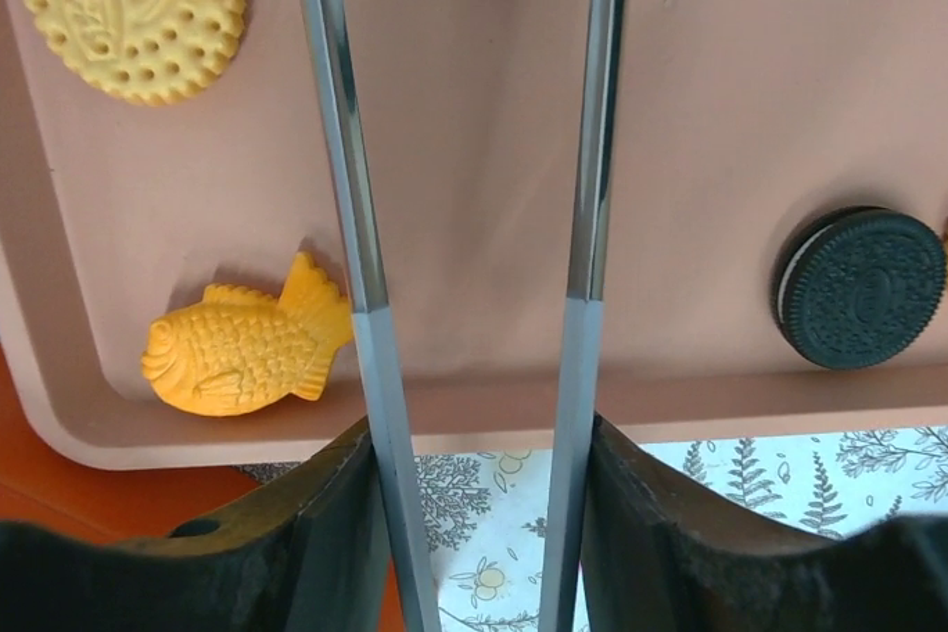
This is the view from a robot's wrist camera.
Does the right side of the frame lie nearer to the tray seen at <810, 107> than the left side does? yes
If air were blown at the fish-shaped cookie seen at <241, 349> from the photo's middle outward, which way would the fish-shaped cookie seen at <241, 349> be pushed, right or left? left
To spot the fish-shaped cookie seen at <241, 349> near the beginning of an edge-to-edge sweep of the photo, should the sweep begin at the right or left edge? left
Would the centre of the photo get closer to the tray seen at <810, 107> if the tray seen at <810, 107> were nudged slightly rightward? no
